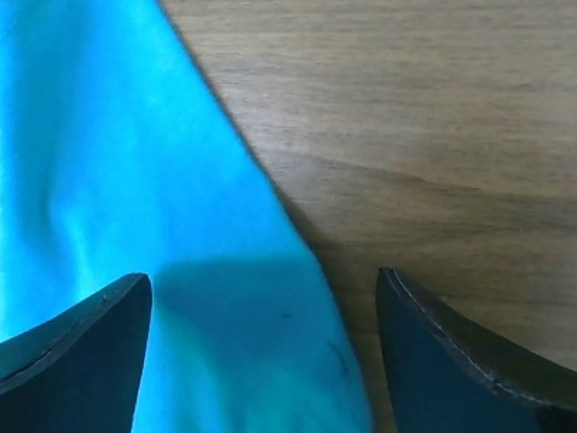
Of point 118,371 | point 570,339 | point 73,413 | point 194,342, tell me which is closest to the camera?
point 73,413

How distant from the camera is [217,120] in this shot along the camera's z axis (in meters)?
0.157

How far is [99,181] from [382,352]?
0.095 meters

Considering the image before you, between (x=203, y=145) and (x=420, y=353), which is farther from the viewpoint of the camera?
(x=203, y=145)

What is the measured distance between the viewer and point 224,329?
0.160m

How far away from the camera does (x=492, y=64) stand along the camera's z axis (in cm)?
13.6

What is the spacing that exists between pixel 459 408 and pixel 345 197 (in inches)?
3.06

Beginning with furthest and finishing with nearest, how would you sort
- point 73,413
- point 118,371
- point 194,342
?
1. point 194,342
2. point 118,371
3. point 73,413

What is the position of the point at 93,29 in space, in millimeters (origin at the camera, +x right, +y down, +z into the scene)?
(-56, -54, 159)

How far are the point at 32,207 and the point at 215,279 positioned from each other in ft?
0.197

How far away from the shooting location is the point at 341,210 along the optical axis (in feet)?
0.503

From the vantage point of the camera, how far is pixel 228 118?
158 mm

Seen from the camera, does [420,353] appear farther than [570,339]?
No

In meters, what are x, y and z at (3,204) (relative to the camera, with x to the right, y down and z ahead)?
(-0.085, -0.004, 0.165)

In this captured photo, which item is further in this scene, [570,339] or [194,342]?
[194,342]

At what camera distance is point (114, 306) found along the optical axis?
11.7 cm

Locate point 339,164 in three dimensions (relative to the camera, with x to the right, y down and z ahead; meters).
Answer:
(0.014, -0.014, 0.151)

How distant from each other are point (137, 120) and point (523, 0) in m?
0.106

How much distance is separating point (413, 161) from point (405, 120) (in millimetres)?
11

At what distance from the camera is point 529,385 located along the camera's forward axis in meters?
0.074

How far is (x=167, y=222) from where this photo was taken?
162 mm

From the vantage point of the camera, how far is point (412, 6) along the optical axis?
5.49 inches

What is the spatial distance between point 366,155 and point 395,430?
78 millimetres
